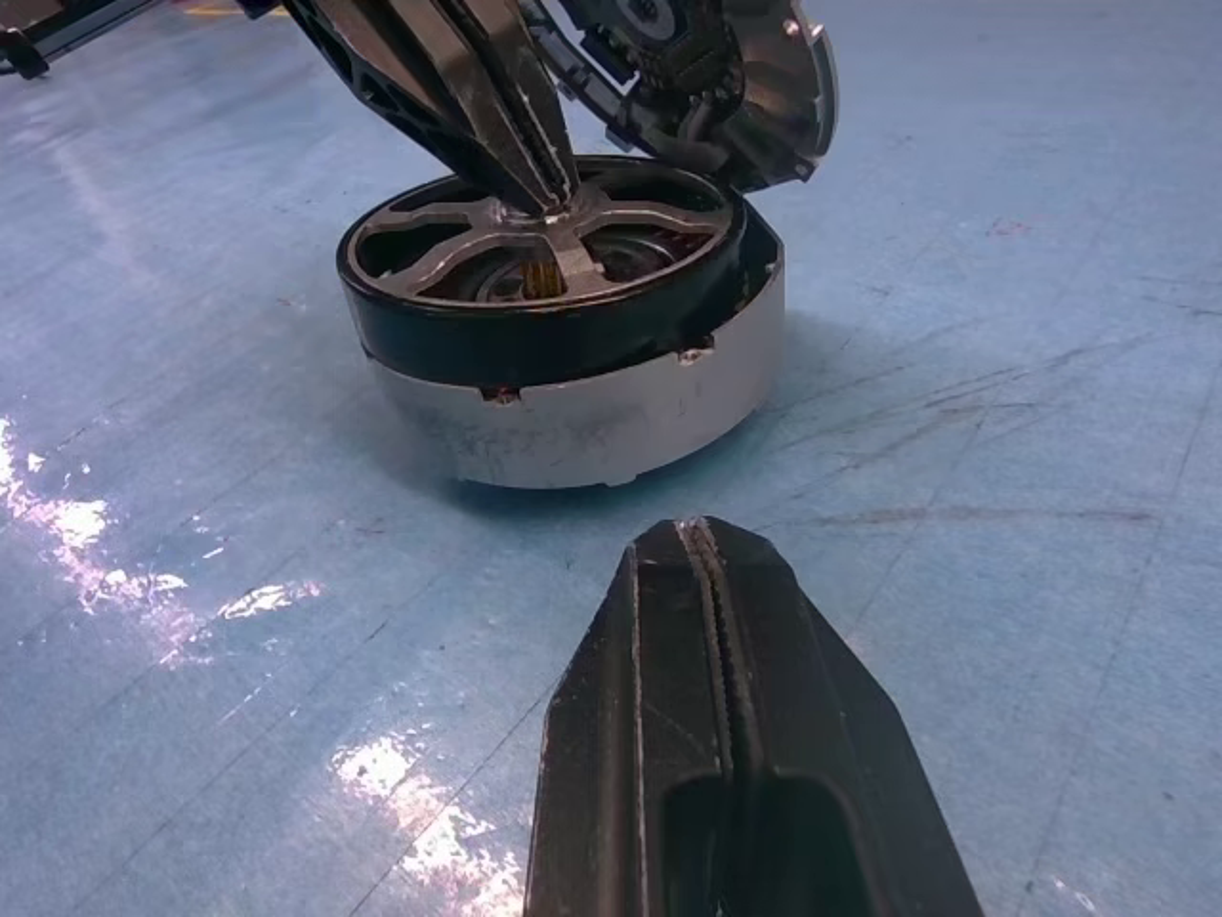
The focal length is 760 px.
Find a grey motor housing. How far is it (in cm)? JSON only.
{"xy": [573, 411], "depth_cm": 13.9}
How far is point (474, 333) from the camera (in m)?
0.134
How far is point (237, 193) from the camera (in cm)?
33.6
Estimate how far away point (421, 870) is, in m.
0.110
